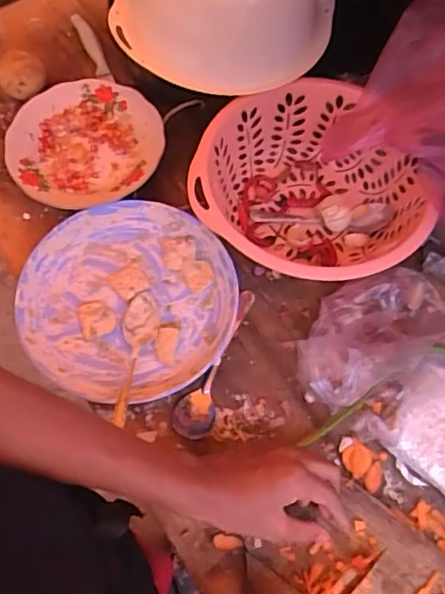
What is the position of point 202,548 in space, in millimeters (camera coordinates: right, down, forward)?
(-19, 228, 529)

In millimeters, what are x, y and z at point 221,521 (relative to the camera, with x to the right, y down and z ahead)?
(-1, 179, 465)

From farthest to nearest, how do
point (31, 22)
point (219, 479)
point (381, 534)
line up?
point (31, 22), point (381, 534), point (219, 479)

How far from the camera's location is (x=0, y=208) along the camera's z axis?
26.29 inches

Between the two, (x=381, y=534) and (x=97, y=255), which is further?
(x=97, y=255)

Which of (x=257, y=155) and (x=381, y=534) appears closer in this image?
(x=381, y=534)

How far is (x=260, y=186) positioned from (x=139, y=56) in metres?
0.196

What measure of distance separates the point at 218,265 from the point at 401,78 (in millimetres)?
270

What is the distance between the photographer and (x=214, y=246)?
2.072ft

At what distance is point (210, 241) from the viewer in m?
0.632

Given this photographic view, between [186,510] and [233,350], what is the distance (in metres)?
0.191

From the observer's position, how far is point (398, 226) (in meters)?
0.618

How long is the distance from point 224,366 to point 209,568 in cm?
18.7

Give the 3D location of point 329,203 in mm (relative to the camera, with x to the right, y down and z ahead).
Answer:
(119, -104, 644)

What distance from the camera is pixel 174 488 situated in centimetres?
44.9

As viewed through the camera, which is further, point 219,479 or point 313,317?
point 313,317

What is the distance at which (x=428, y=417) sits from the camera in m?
0.545

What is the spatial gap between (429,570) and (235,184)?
43.3 cm

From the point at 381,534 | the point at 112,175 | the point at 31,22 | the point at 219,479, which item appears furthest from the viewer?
the point at 31,22

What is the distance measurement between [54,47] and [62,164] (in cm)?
20.7

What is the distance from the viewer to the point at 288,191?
67.9 cm

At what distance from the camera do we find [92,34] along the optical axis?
0.779 meters

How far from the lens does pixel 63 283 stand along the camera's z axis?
63.2 centimetres
